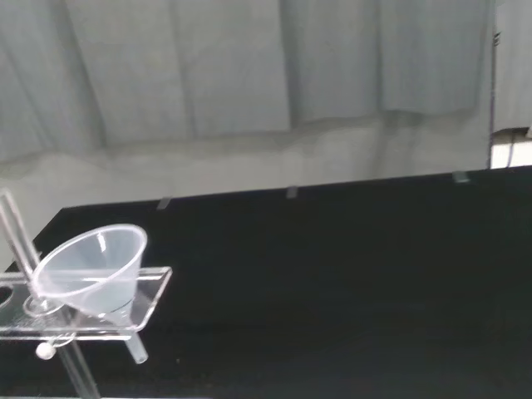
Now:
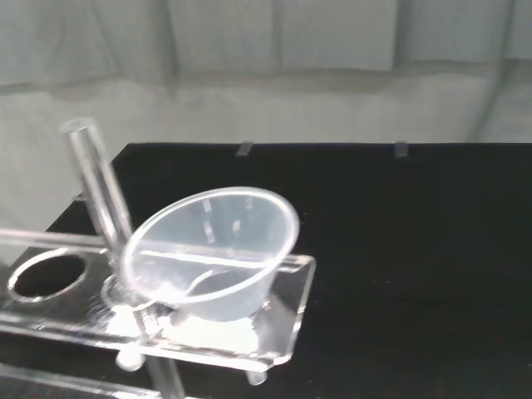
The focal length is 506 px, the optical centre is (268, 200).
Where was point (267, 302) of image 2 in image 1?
[135, 297]
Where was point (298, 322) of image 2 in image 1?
[154, 307]
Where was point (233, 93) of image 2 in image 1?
[160, 157]
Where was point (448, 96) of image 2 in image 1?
[344, 145]
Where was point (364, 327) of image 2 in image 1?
[249, 332]
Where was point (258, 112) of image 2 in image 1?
[185, 172]
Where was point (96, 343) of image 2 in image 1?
[19, 337]
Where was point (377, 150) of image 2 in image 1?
[273, 195]
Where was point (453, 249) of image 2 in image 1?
[322, 266]
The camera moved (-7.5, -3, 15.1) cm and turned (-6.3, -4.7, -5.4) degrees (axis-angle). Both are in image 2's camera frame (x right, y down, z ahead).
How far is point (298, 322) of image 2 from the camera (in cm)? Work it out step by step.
In image 1: (154, 307)
Lens distortion: small
Corrected for the turn = (154, 307) rotated by (6.3, 4.7, 5.4) degrees = (192, 240)
Parallax in x = 192 - 298 = -106 px
Pixels from centre = 192 - 268 = -76 px
Depth = (focal length * move right - pixels from centre * move ahead) / parallax = (506 * (-7.5) - (-76) * 15.1) / (-106) = (-3795 - (-1147.6)) / (-106) = -2647.4 / (-106) = 25.0 cm
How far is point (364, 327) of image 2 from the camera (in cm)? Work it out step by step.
In image 1: (249, 332)
Lens distortion: small
Corrected for the turn = (249, 332) rotated by (6.3, 4.7, 5.4) degrees = (281, 274)
Parallax in x = 281 - 364 = -83 px
Pixels from centre = 281 - 268 = 13 px
Depth = (focal length * move right - pixels from centre * move ahead) / parallax = (506 * (-7.5) - 13 * 15.1) / (-83) = (-3795 - 196.3) / (-83) = -3991.3 / (-83) = 48.1 cm
